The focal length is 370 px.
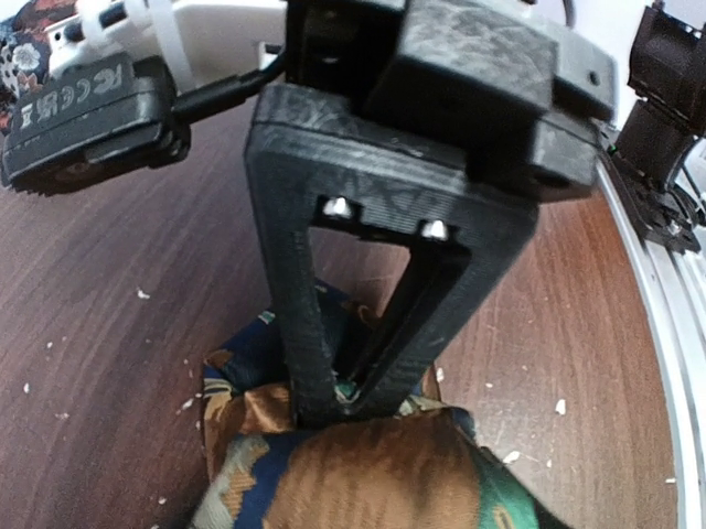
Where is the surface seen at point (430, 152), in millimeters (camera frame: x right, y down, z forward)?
(13, -24, 69)

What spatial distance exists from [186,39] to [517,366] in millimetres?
157

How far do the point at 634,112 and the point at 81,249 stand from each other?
0.404 metres

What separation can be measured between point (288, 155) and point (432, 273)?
0.044m

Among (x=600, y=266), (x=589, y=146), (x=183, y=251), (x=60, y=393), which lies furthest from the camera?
(x=600, y=266)

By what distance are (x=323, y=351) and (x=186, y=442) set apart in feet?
0.218

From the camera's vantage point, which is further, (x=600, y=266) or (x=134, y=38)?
(x=600, y=266)

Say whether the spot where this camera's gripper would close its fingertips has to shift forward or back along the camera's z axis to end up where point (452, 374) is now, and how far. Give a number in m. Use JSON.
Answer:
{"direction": "forward", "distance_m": 0.042}

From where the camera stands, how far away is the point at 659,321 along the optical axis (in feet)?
0.539

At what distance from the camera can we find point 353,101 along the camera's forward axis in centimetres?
6.5

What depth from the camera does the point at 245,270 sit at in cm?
15.6

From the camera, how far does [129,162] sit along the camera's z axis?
0.077 metres

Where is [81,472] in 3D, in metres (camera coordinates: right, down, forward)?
(-0.096, 0.067, 0.090)

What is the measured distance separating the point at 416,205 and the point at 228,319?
98 millimetres

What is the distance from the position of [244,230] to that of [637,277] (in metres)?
0.227

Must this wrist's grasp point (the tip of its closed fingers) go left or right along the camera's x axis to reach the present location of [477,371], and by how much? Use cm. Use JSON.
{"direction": "right", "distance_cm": 4.3}

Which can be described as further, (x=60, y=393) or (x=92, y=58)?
(x=60, y=393)

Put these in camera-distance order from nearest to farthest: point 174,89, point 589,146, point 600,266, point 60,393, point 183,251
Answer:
point 589,146 → point 174,89 → point 60,393 → point 183,251 → point 600,266

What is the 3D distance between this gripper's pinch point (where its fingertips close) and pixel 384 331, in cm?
3.9

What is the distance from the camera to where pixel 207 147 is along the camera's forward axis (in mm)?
218

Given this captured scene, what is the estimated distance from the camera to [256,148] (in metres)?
0.063

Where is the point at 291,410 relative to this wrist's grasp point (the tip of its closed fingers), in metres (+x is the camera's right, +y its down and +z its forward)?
(-0.020, -0.017, 0.001)

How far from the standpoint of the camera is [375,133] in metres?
0.066

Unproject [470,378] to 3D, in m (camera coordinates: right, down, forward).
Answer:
(0.041, 0.039, 0.134)

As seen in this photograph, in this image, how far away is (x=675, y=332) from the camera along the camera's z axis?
0.160 m

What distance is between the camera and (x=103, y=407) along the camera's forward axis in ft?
0.349

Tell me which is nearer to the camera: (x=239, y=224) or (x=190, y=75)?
(x=190, y=75)
